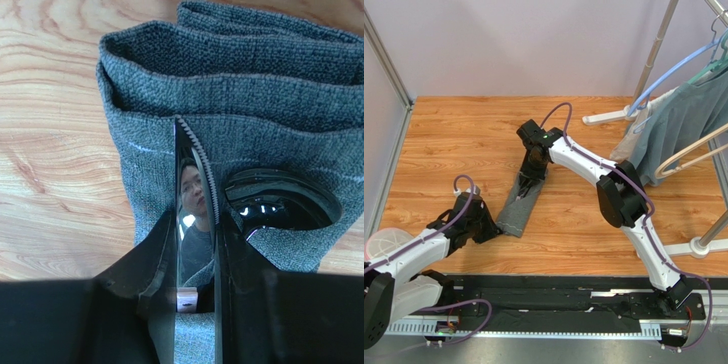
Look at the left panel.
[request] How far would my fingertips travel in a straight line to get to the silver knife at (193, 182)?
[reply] about 1.5 in
